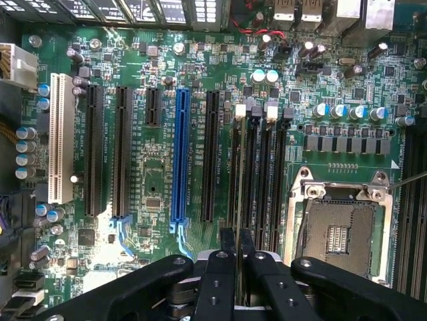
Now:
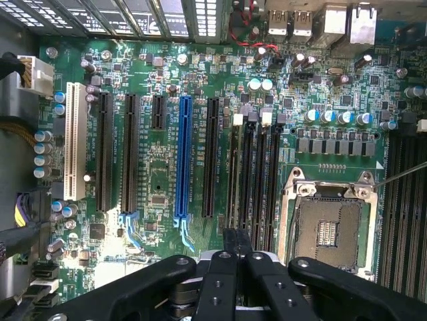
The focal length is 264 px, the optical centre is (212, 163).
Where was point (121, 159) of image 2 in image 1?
[112, 158]
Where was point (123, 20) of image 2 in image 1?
[114, 5]
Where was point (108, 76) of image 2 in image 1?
[97, 67]
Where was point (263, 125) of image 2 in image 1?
[268, 120]
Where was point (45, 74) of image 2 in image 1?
[26, 64]
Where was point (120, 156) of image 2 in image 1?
[111, 155]
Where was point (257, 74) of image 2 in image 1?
[261, 65]
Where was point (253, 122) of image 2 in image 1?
[257, 117]
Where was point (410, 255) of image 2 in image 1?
out of view
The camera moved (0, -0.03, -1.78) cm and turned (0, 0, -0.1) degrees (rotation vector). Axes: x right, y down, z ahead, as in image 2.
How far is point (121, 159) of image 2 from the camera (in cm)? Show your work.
In image 1: (112, 158)
Lens distortion: small
With the camera's turn undone = (112, 158) rotated by (0, 0, 0.1) degrees = (112, 158)
Parallax in x = 112 - 121 = -9 px, too small to triangulate
Depth: about 20.1 cm
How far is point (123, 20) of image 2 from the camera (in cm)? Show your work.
In image 1: (114, 5)
Lens distortion: small
With the camera's turn undone = (114, 5) rotated by (0, 0, 0.1) degrees = (114, 5)
Parallax in y = 5 - 20 = -15 px
Pixels from centre = 5 - 163 = -158 px
Depth = (focal length * move down - pixels from centre * move ahead) / parallax = (264 * (-0.03) - (-158) * (-1.78)) / (-15) = (-7.92 - 281.24) / (-15) = -289.16 / (-15) = 19.3 cm
